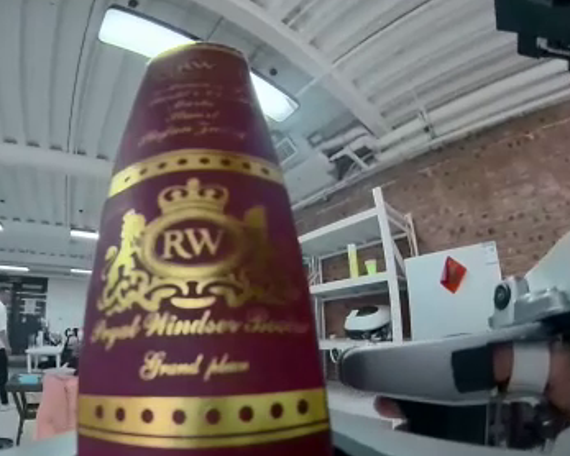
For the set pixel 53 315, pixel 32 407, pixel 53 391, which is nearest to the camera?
pixel 53 391

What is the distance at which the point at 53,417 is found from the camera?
2.069 ft

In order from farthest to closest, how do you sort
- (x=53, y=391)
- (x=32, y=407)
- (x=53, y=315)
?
(x=53, y=315), (x=32, y=407), (x=53, y=391)

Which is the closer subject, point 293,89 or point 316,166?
point 293,89

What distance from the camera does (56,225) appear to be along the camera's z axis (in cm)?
313.8

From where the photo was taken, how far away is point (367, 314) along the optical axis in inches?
63.32

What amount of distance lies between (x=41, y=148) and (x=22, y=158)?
0.720 feet

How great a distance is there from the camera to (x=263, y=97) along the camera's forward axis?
1552 mm

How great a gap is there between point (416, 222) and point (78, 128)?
3083 millimetres

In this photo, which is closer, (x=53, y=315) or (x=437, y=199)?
(x=437, y=199)

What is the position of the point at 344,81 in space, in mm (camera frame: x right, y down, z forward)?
(457, -1074, 1815)

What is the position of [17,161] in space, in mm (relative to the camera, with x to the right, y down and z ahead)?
(-2427, -837, 1562)

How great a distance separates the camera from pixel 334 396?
5.728 ft

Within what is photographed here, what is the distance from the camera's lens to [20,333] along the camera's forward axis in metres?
3.284

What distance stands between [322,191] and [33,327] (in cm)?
660.3

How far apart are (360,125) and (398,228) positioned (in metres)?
0.939

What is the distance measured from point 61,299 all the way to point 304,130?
626.7cm

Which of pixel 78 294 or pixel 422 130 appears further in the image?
pixel 78 294

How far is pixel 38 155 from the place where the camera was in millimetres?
1713

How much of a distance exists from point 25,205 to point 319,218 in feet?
13.334

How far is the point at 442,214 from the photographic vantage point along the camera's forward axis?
201.6cm

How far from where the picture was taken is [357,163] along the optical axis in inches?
95.43

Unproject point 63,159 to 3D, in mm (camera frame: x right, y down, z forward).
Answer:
(-2095, -821, 1887)
